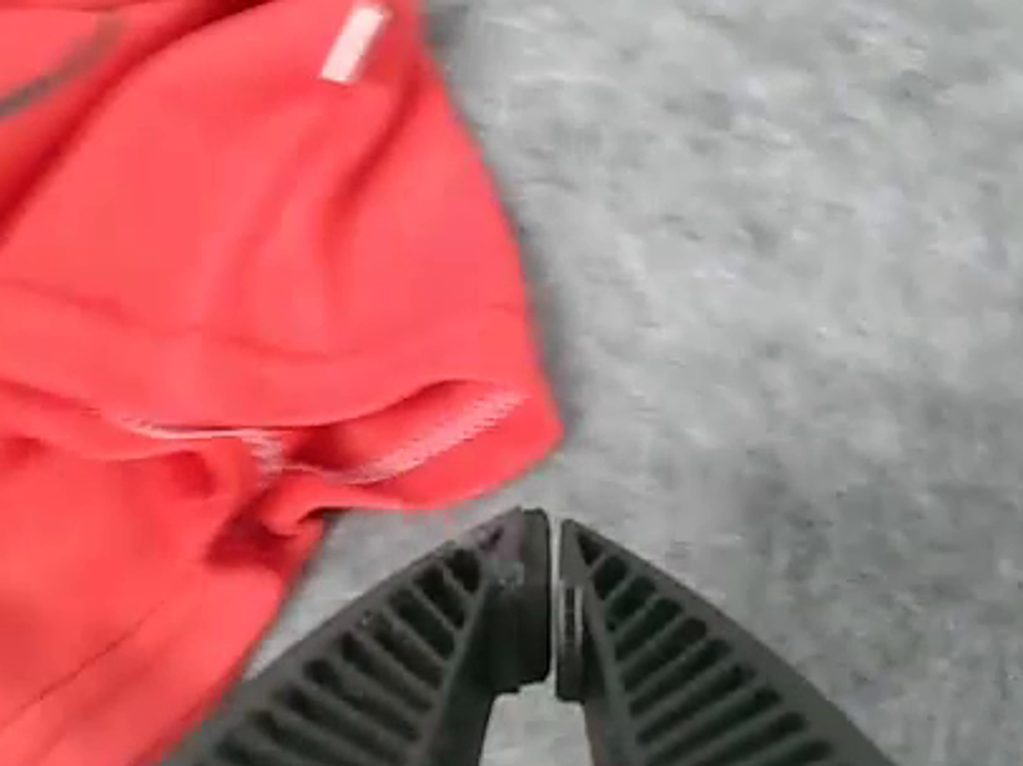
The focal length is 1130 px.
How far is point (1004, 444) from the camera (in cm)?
21.5
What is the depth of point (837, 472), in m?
0.21
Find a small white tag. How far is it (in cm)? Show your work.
Location: (366, 16)
Opposite edges: (332, 80), (375, 3)
Size in the image = √((375 - 332)² + (80 - 3)²) = 88 px
Real size ≈ 1.7 cm
Distance = focal length × real size / size in the image = 1130 × 1.7 / 88 = 21.8 cm
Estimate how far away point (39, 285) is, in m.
0.20
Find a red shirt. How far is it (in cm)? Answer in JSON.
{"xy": [160, 275], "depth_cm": 20.1}
